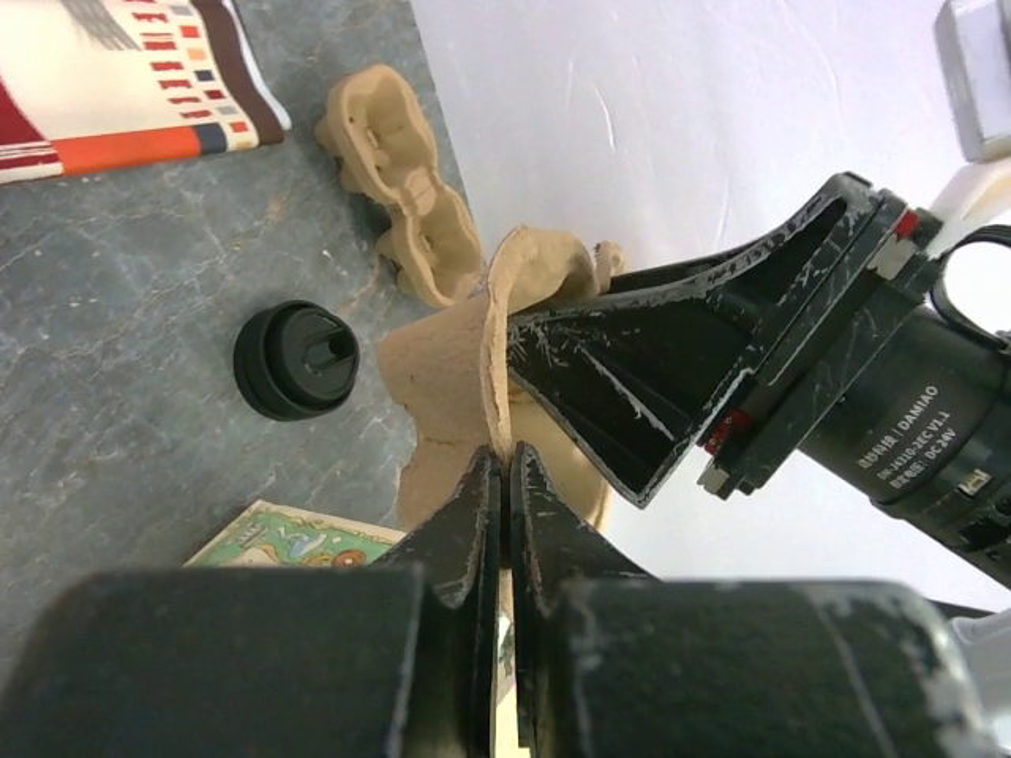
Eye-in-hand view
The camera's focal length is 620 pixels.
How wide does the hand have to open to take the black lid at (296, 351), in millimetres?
90 mm
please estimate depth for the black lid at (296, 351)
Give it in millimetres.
446 mm
